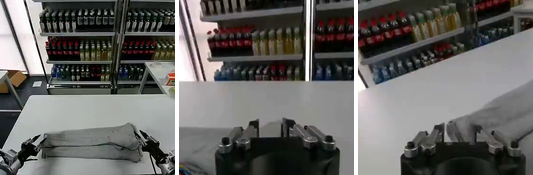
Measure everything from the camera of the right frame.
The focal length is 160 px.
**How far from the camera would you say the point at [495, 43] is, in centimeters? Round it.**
Estimated at 66 centimeters.

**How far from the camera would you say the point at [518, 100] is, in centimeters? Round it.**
Estimated at 31 centimeters.

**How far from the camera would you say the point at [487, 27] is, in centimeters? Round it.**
Estimated at 160 centimeters.

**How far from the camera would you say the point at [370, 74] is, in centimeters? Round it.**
Estimated at 147 centimeters.

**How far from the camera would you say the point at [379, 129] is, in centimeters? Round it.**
Estimated at 36 centimeters.

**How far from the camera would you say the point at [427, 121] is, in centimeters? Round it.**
Estimated at 34 centimeters.

